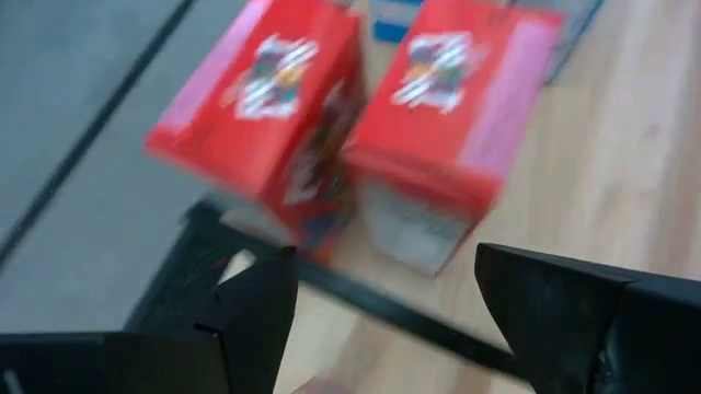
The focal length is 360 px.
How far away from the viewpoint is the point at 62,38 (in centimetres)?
171.8

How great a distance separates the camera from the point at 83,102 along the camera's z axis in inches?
62.03

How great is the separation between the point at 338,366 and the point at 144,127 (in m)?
1.539

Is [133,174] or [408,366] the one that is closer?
[408,366]

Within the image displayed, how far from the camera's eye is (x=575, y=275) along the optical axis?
0.072 m

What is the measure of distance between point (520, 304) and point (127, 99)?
1.872 m

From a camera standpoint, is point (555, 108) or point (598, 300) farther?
point (555, 108)

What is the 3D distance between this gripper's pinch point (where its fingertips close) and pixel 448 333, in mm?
74

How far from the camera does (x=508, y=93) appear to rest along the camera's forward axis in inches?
4.03

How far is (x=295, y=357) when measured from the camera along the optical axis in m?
0.332

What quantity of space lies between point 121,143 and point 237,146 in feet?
5.533

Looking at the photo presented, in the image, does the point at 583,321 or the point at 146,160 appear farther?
the point at 146,160

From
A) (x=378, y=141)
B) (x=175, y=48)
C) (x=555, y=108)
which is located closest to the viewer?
(x=378, y=141)

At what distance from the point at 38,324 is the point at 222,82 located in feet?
5.350

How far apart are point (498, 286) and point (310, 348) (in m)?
0.280

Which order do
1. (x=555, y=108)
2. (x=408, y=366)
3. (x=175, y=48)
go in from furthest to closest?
(x=175, y=48) → (x=555, y=108) → (x=408, y=366)

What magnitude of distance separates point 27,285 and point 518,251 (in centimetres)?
175.9

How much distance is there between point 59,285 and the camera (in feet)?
4.212

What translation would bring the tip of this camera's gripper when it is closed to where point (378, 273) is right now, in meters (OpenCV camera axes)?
(0.004, 0.023, 0.096)

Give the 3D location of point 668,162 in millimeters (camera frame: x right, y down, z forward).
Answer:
(327, -40, 365)

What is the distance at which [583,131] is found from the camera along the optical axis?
0.387 metres

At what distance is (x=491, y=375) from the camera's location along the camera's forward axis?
0.311m

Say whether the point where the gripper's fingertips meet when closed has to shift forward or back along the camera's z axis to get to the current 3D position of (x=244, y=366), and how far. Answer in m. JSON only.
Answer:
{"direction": "back", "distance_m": 0.042}

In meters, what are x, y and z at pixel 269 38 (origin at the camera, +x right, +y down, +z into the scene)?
(-0.027, -0.052, 0.113)

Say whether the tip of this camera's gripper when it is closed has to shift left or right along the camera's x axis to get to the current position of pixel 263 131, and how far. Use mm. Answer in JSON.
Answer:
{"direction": "left", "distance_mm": 36}

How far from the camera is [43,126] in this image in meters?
1.545

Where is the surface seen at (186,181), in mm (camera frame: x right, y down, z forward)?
(-659, -76, 1390)
